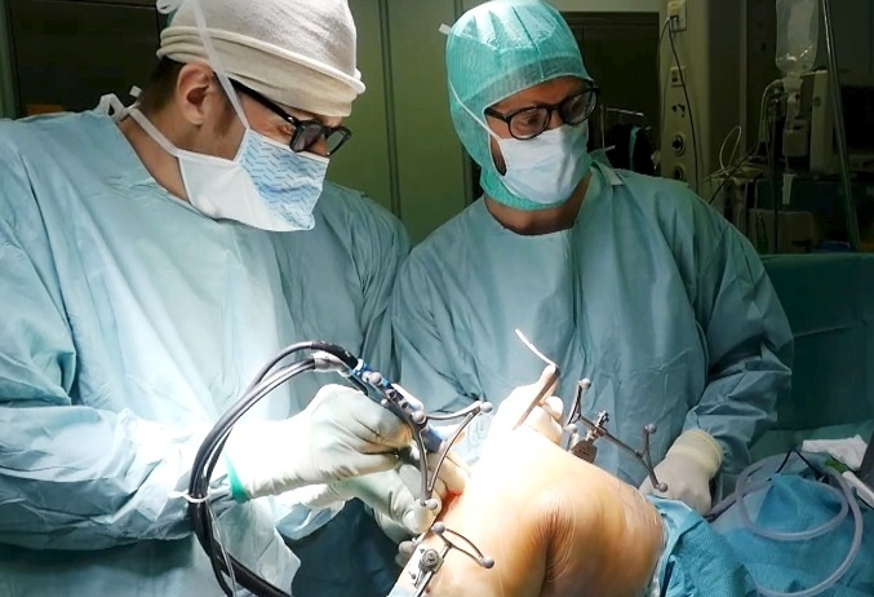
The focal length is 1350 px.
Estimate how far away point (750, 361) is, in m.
1.82
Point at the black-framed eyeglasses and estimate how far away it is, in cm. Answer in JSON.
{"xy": [301, 127], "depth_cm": 153.6}
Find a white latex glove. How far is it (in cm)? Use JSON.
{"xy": [314, 445], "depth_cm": 141.6}
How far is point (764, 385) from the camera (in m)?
1.78
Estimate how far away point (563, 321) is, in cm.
178.9
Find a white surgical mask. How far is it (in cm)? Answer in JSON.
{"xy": [249, 181], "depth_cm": 155.9}
